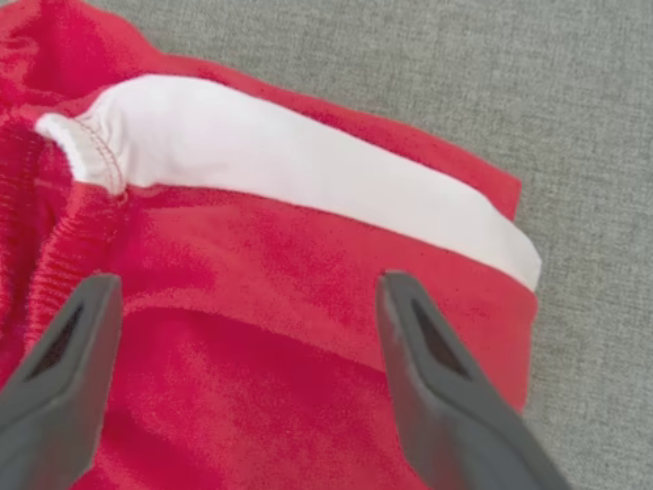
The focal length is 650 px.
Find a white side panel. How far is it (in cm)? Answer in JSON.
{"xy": [295, 172], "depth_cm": 15.2}
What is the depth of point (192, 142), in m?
0.154
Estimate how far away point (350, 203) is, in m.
0.151
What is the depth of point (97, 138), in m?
0.152
